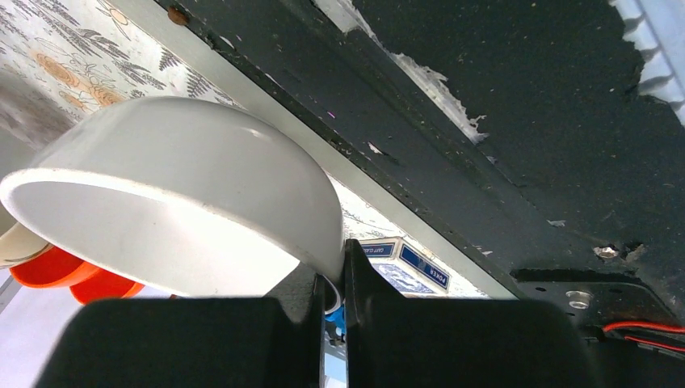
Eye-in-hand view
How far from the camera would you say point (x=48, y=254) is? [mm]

It's about 351 millimetres away.

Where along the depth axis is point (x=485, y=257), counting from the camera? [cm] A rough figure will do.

Around 23 centimetres.

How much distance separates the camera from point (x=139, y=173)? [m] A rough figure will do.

Estimated at 0.08 metres.

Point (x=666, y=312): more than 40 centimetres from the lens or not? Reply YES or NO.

NO.

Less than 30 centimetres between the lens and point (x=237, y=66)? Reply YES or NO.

YES.

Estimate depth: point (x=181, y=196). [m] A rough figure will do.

It's 0.08 metres away.

